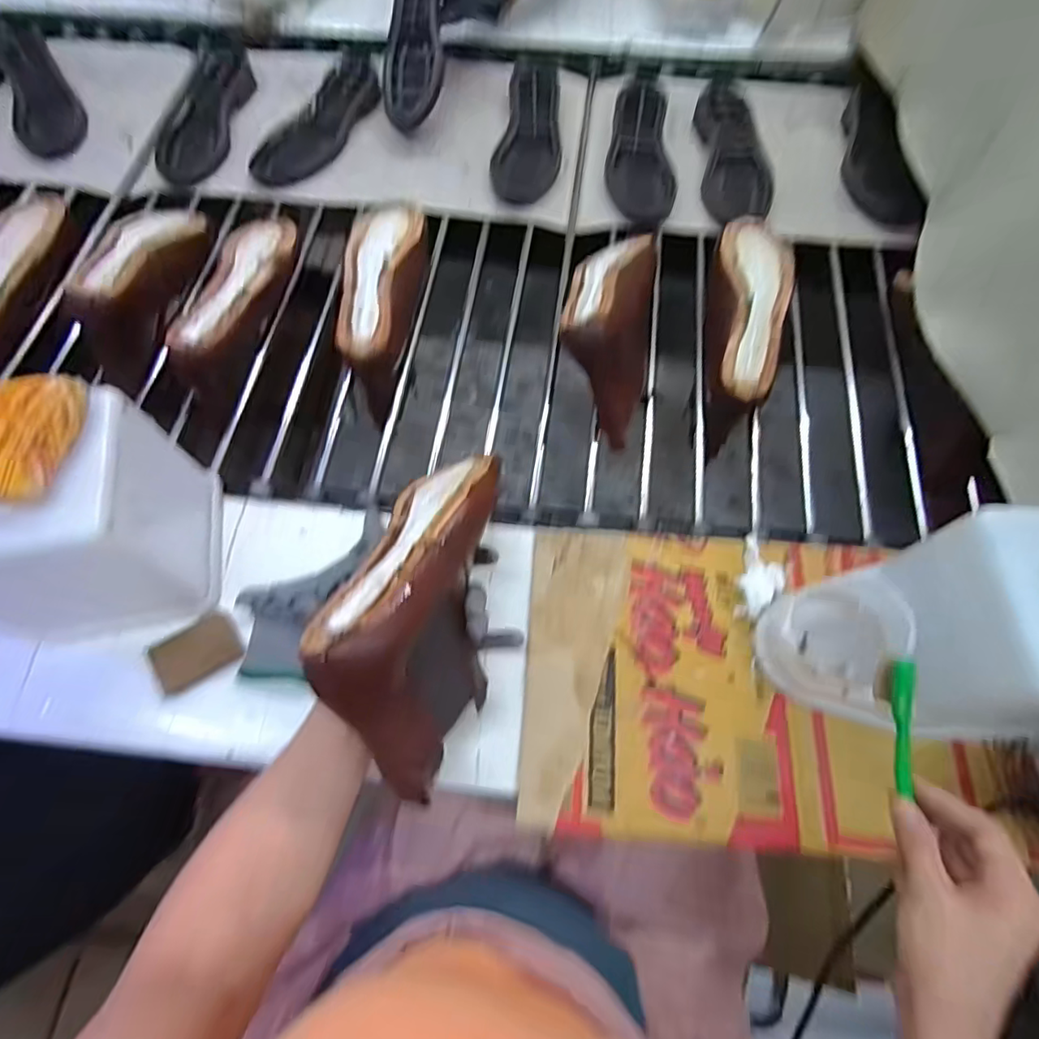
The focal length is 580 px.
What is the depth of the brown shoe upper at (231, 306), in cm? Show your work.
Edge pixels: (290, 218), (186, 382)
True span: about 22.6 cm
Span in the image = sqrt((290 - 186)^2 + (382 - 218)^2) = 194 px
Distance = focal length * true span / span in the image = 580 * 22.6 / 194 = 67.6 cm
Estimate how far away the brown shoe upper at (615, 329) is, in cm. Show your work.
Edge pixels: (636, 235), (615, 451)
True span: about 24.2 cm
Span in the image = sqrt((636 - 615)^2 + (451 - 235)^2) = 217 px
Distance = focal length * true span / span in the image = 580 * 24.2 / 217 = 64.7 cm
